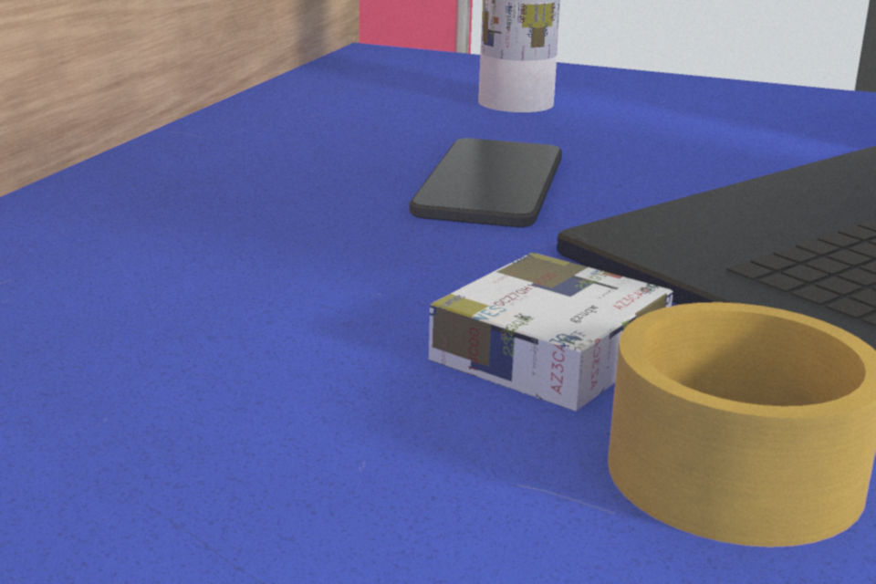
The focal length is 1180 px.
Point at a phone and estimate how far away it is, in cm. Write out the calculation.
Pixel: (488, 183)
Endpoints: (428, 177), (549, 187)
Size in the image = sqrt((549 - 428)**2 + (187 - 177)**2) = 121 px
True size ~ 7.4 cm
Depth = focal length * true size / size in the image = 1180 * 7.4 / 121 = 72.2 cm
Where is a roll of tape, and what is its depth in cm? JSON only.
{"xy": [742, 446], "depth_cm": 37.5}
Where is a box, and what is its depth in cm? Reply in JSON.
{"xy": [541, 328], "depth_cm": 47.8}
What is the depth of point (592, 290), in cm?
51.6
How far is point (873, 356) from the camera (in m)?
0.413
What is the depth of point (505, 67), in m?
0.906
